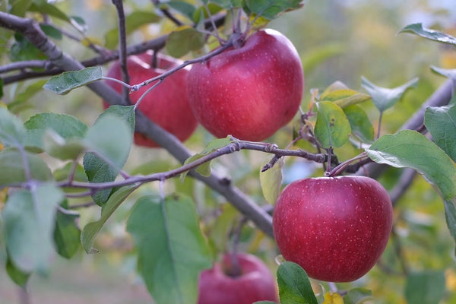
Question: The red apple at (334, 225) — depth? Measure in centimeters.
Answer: Approx. 60.1 cm

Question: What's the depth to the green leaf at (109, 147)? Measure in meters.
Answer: Approx. 0.478 m

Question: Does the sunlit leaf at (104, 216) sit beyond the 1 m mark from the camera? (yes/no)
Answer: No

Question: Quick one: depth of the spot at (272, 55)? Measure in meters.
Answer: Approx. 0.675 m

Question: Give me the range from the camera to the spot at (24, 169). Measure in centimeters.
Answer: Approx. 49.1 cm

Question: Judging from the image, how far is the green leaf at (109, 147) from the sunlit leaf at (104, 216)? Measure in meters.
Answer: Approx. 0.096 m

